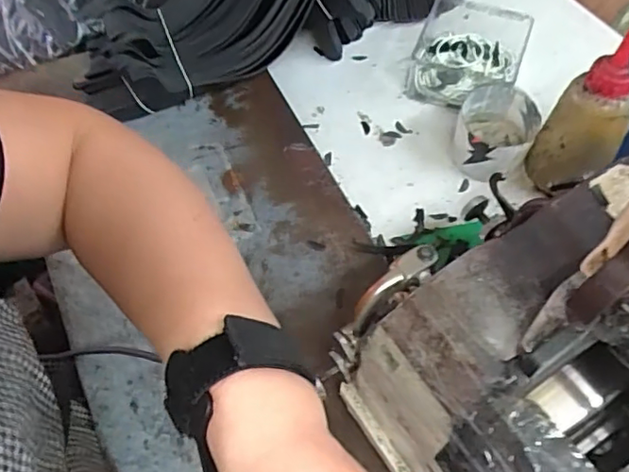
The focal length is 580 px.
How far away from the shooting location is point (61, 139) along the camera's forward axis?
0.30 meters

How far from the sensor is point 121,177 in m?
0.30

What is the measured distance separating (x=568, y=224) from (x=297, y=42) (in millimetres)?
367

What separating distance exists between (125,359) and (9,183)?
0.20 m

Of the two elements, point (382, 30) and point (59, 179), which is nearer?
point (59, 179)

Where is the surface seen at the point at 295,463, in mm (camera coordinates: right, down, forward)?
(-7, 79, 203)

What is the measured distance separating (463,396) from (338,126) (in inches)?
12.53

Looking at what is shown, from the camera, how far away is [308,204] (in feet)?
1.67

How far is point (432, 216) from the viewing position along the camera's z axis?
0.50 metres

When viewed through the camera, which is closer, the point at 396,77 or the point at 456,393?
the point at 456,393

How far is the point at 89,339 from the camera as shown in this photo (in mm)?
453

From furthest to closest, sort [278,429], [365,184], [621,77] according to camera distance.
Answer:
[365,184] > [621,77] > [278,429]

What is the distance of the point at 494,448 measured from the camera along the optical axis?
288 millimetres

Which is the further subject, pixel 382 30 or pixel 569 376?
pixel 382 30

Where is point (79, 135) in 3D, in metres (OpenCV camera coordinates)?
(-0.123, -0.053, 0.307)

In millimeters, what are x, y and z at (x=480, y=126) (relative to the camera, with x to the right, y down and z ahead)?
(152, -101, 538)

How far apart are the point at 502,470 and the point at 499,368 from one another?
4.9 centimetres

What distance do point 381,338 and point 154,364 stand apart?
0.19 metres

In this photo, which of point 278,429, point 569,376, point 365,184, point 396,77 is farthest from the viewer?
point 396,77

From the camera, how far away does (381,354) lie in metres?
0.34

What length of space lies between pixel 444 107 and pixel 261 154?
7.20 inches

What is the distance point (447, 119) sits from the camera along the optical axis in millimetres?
557

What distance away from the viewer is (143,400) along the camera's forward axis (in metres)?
0.43
